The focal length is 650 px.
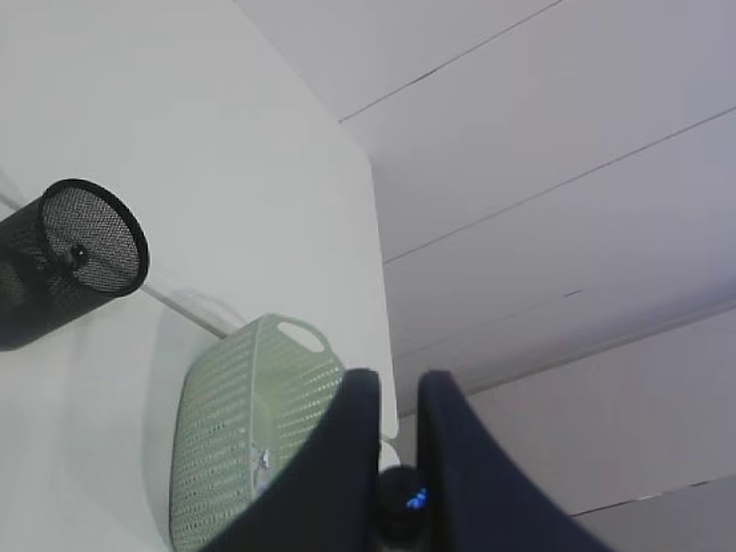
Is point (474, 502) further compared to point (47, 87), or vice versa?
point (47, 87)

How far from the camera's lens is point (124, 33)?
723 mm

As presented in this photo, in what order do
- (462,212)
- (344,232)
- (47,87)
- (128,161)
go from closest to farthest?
1. (47,87)
2. (128,161)
3. (344,232)
4. (462,212)

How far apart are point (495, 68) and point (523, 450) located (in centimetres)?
120.0

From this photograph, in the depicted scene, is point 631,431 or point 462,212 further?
point 631,431

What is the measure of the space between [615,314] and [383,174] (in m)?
0.844

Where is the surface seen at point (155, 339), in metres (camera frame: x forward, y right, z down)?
(0.582, -0.185, 0.055)

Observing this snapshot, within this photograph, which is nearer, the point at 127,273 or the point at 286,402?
the point at 127,273

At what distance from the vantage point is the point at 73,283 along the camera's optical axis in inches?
15.74

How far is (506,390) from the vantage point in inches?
78.31

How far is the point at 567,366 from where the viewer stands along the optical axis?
1.921m

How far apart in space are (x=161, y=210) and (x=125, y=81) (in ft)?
0.496

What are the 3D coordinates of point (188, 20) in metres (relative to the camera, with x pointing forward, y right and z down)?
(0.864, -0.237, -0.338)

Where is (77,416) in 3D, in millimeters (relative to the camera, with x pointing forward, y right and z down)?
(487, -208, 101)

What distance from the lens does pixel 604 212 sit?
1449mm

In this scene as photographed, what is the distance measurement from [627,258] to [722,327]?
397mm

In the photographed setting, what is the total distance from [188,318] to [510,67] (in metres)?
0.769

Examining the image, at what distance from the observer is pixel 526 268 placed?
1.594 m

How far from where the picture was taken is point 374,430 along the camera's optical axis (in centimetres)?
10.2

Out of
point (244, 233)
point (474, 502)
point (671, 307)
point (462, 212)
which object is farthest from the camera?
point (671, 307)

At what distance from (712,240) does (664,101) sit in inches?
19.27

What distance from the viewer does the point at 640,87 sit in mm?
1180

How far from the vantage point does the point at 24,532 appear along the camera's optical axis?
42.1 centimetres
